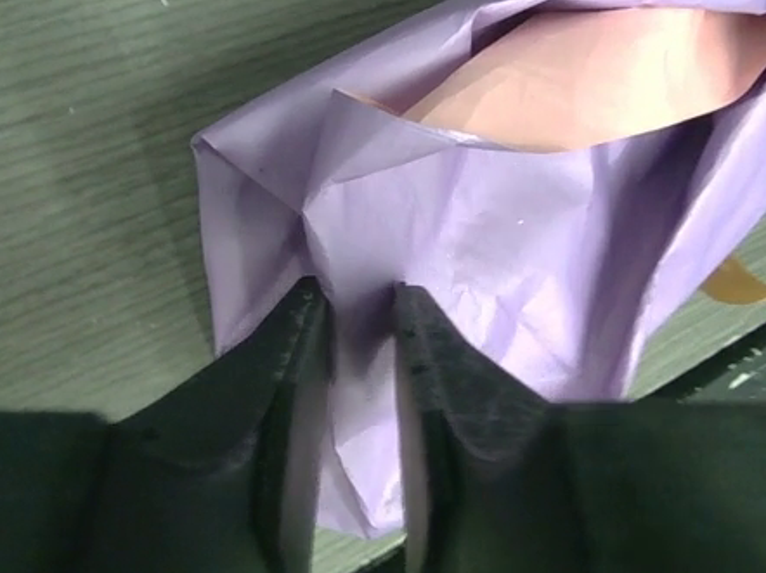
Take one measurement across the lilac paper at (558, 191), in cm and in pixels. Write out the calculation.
True size ~ 8.5 cm
Opposite edges: (449, 3), (644, 337)
Size in pixels = sqrt((644 - 449)**2 + (337 - 3)**2) = 387 px
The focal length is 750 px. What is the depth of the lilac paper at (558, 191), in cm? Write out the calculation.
Distance = focal length * true size / size in pixels = 750 * 8.5 / 387 = 16.5 cm
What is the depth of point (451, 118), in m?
0.14
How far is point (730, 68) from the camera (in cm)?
16.5
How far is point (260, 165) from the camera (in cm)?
15.0
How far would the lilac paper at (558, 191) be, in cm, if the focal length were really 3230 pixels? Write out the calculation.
Distance = focal length * true size / size in pixels = 3230 * 8.5 / 387 = 70.9 cm
